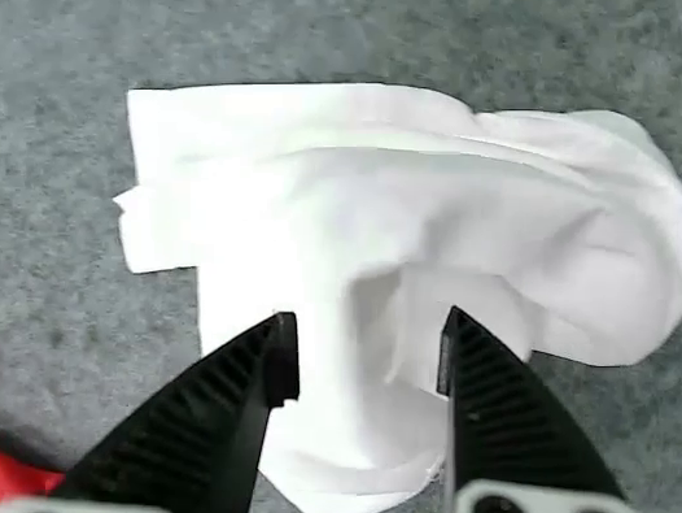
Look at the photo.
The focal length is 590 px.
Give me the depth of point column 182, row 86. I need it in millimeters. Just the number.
242
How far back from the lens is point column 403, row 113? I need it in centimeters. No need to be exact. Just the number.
24
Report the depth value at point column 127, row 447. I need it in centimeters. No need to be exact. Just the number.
9
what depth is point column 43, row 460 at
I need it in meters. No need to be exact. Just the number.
0.27
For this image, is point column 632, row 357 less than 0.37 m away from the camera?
yes
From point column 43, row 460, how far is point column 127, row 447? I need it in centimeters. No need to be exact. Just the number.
22
